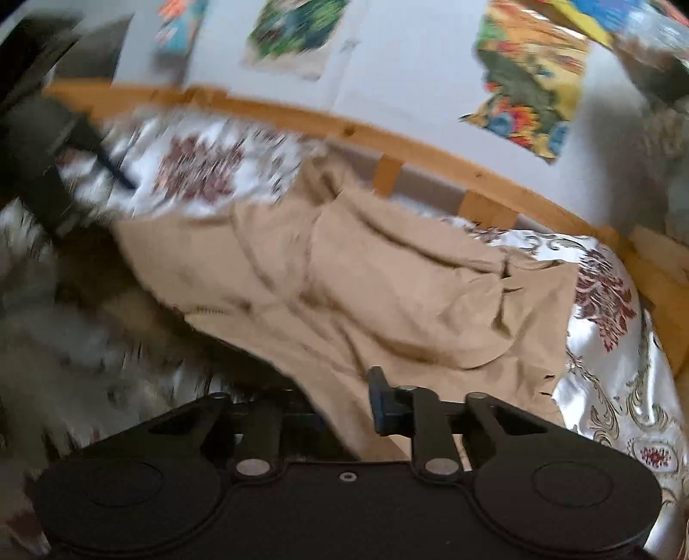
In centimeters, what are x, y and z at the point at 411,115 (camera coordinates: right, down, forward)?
(13.6, -40.5, 63.1)

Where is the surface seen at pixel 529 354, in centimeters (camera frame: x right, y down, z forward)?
(19.0, 6.2, 29.9)

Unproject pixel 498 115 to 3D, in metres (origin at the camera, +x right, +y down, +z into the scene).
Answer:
(0.324, -0.395, 0.569)

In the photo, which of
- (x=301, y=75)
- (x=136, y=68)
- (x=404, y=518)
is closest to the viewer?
(x=404, y=518)

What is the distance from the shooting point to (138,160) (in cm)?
41.3

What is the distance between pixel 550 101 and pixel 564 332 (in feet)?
1.781

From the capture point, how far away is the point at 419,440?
0.067 metres

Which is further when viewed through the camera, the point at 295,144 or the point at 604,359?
the point at 295,144

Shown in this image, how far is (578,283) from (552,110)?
41.7 cm

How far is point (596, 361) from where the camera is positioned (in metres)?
0.332

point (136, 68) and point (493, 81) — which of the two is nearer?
point (493, 81)

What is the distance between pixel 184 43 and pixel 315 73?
1.340 ft

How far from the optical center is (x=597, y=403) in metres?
0.283

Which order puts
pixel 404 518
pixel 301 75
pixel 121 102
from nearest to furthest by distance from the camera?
pixel 404 518 → pixel 121 102 → pixel 301 75

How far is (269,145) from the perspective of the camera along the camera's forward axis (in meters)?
0.595

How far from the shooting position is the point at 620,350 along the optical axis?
0.347 meters

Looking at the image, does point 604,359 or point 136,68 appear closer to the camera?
point 604,359

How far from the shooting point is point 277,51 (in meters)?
0.637

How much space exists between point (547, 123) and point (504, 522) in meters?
0.769

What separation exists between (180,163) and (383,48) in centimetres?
52.0

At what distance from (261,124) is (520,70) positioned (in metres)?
0.613

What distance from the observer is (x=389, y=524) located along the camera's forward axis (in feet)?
0.137

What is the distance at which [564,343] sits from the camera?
314 millimetres
